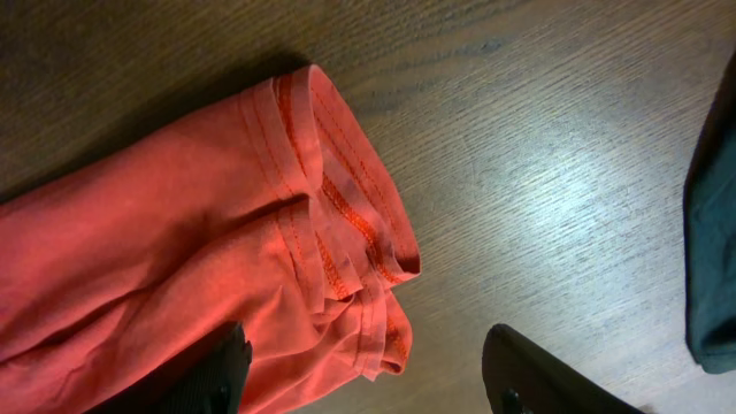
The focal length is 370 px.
What's the left-right separation from the fingertips to the orange-red cloth seen at (234, 223)? Measure in mm. Count left as positive.
58
Find the depth of the orange-red cloth seen at (234, 223). Measure in mm.
163
